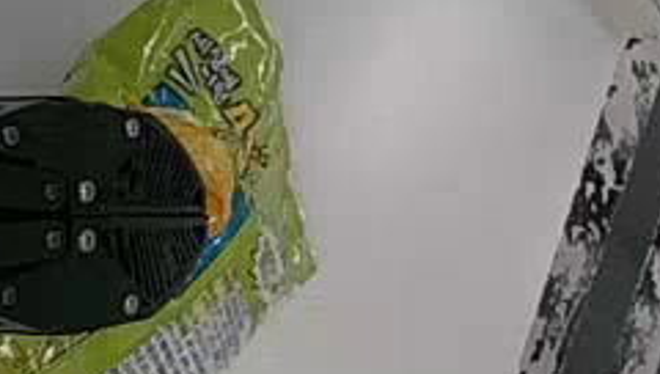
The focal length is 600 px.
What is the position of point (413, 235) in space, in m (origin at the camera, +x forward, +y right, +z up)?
(0.376, 0.054, -0.031)

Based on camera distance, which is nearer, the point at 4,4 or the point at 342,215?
the point at 4,4

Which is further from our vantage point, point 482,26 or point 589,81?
point 589,81

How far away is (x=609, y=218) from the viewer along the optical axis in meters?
1.951

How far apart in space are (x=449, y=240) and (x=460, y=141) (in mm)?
67

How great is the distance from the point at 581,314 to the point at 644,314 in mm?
474

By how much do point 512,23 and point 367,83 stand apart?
140 mm

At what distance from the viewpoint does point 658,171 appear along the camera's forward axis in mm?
2136

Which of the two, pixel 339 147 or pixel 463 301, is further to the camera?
pixel 463 301

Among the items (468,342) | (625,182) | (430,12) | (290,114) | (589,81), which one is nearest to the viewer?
(290,114)

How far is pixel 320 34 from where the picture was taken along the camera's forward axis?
0.325 meters

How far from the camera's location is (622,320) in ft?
6.847

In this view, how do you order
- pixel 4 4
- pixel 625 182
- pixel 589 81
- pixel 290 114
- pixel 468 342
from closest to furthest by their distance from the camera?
pixel 4 4 < pixel 290 114 < pixel 468 342 < pixel 589 81 < pixel 625 182

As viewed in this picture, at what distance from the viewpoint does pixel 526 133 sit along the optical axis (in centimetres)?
43.5

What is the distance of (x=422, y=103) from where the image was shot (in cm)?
37.1

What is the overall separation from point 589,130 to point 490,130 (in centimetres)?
13.0

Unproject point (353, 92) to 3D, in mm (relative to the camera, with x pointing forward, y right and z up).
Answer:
(340, 14, 53)

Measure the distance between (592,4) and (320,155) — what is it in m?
0.287

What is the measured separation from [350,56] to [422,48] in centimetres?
5.6

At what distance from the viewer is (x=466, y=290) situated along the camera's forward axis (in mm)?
412

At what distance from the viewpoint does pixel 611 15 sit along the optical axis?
0.473 m

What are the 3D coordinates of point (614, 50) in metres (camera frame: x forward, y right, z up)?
(0.497, 0.246, 0.118)

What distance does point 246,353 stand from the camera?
31.4 cm
